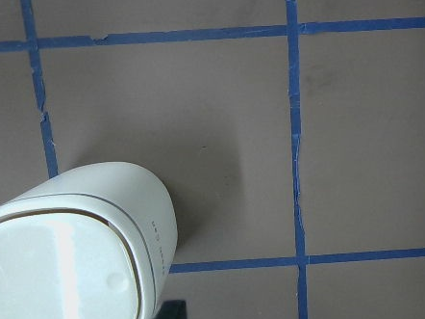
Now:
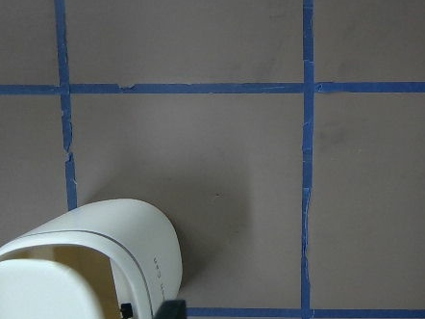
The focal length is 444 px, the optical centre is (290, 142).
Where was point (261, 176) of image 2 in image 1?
[248, 126]
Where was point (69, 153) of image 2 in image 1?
[44, 113]
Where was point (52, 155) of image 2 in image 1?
[26, 116]
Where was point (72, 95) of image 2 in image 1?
[41, 51]
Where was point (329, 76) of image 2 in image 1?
[313, 16]
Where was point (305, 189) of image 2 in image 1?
[294, 136]
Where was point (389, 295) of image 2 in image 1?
[384, 236]
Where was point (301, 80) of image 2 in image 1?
[284, 22]
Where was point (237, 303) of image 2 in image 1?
[232, 255]
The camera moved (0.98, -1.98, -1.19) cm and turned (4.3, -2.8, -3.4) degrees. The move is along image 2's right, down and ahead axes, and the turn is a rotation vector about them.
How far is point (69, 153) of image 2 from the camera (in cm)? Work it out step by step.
Match in image 1: (44, 113)
Lens distortion: small
With the camera's turn undone = (44, 113) rotated by (-4.3, 2.8, 3.4) degrees = (73, 133)
Shift in y = 133 − 153 = -20 px
Pixels from centre = 133 − 142 = -9 px
Depth = (focal length × move down − pixels from centre × move ahead) ÷ shift = (444 × (-1.98) − (-9) × (-1.19)) ÷ (-20) = (-879.12 − 10.71) ÷ (-20) = -889.83 ÷ (-20) = 44.5 cm
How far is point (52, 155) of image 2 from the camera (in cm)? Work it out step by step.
Match in image 1: (26, 116)
Lens distortion: small
With the camera's turn undone = (26, 116) rotated by (-4.3, 2.8, 3.4) degrees = (56, 135)
Shift in y = 135 − 155 = -20 px
Pixels from centre = 135 − 142 = -7 px
Depth = (focal length × move down − pixels from centre × move ahead) ÷ shift = (444 × (-1.98) − (-7) × (-1.19)) ÷ (-20) = (-879.12 − 8.33) ÷ (-20) = -887.45 ÷ (-20) = 44.4 cm
